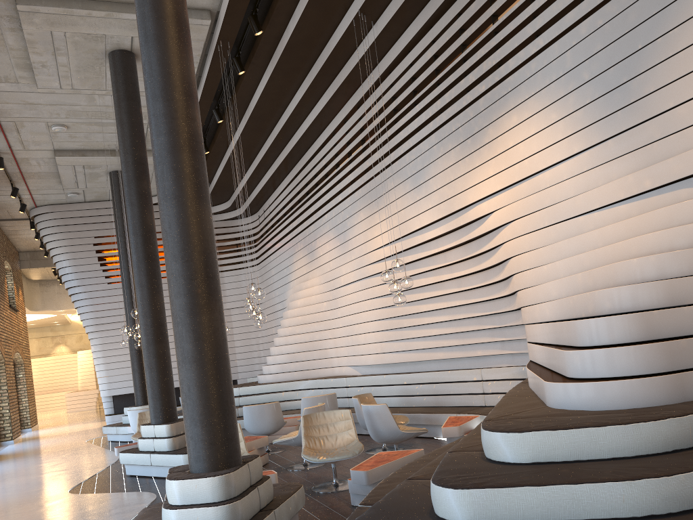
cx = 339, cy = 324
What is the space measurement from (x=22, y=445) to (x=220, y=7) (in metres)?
12.0

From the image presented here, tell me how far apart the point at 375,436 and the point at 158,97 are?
13.9ft

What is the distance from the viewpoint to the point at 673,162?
170 inches

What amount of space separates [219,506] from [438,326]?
209 inches

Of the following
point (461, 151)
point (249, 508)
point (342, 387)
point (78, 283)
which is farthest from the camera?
point (78, 283)

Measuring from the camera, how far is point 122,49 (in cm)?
842

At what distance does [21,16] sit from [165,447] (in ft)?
18.8

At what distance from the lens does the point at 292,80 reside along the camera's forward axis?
9558 millimetres

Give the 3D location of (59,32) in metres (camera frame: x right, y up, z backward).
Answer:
(-3.68, 3.83, -7.84)

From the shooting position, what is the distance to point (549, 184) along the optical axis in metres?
5.64

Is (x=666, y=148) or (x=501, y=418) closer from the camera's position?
(x=501, y=418)

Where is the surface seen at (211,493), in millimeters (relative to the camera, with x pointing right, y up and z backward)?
(-847, -1119, -3946)

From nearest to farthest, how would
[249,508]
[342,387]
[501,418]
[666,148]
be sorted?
[501,418] → [249,508] → [666,148] → [342,387]

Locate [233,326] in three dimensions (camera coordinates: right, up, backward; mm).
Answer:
(-2948, -59, -16632)

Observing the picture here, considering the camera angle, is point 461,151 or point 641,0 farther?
point 461,151

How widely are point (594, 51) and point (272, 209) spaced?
10670 mm

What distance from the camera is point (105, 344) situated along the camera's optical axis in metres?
16.3

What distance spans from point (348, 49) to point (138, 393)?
8.56 metres

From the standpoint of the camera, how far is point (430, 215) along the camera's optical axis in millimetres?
7666

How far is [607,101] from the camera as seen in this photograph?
490 centimetres

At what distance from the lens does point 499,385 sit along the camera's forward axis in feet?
26.4

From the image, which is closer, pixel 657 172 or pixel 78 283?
pixel 657 172

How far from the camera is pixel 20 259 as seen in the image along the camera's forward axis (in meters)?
20.9
